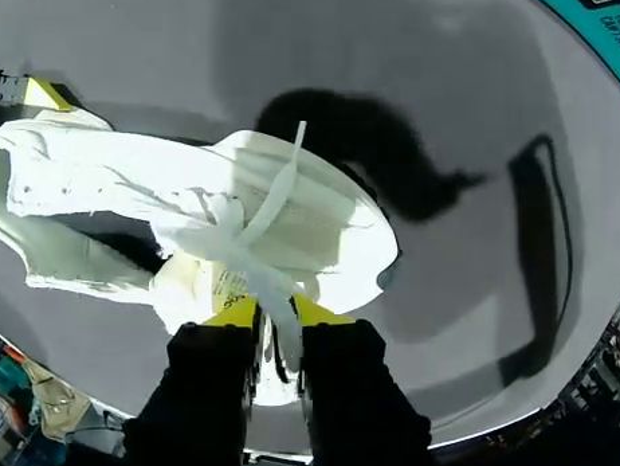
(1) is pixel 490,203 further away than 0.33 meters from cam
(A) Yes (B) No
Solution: B
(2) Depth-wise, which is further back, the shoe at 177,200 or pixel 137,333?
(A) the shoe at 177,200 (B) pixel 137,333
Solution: B
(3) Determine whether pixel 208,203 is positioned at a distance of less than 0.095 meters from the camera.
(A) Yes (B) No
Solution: B
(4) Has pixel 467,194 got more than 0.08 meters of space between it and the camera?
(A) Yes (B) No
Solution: A
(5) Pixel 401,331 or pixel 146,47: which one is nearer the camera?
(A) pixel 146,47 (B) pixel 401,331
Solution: A
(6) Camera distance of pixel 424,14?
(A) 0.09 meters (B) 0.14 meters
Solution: B
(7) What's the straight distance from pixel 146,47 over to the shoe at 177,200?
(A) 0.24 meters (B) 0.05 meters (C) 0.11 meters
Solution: C
